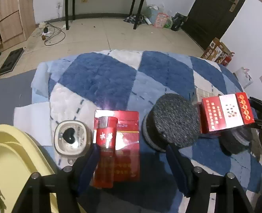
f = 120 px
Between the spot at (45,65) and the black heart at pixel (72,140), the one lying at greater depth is the spot at (45,65).
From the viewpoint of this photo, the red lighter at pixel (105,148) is 4.8 inches away.
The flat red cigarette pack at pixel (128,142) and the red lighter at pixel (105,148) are 1.2 inches apart.
